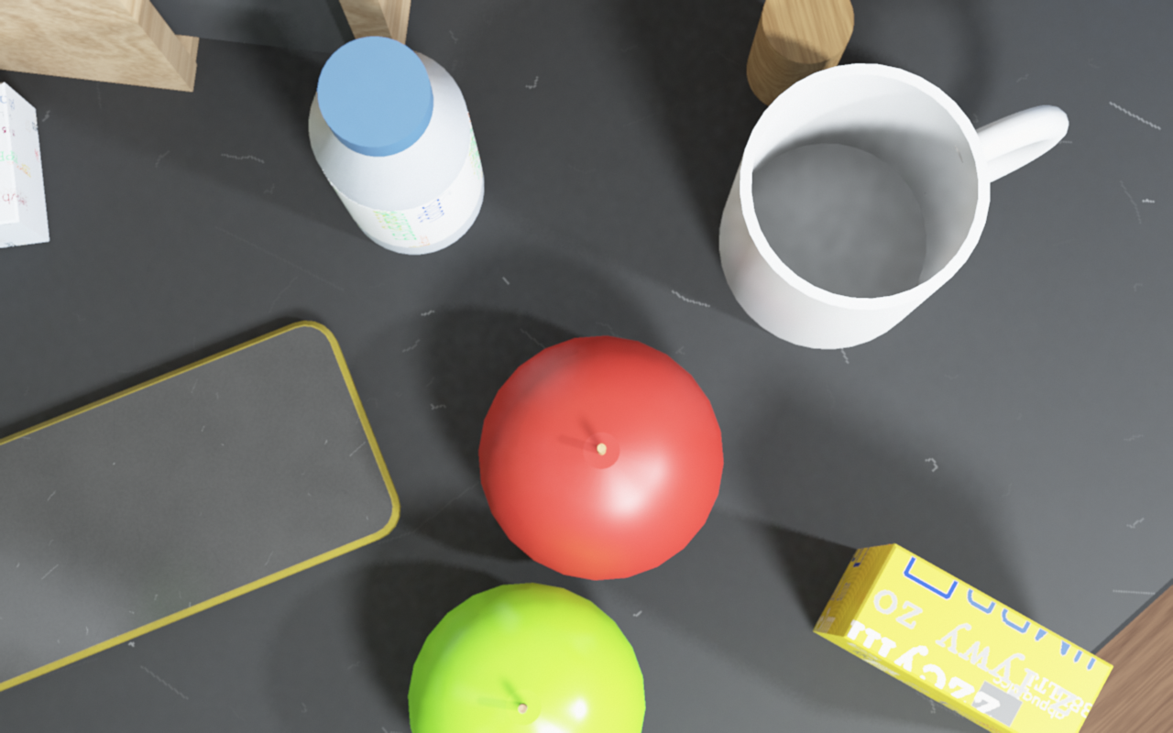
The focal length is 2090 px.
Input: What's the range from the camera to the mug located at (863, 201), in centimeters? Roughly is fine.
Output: 68
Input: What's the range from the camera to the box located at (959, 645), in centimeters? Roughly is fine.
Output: 59
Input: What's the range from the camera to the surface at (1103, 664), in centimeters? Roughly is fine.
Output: 59
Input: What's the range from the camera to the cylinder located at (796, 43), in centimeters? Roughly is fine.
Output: 63
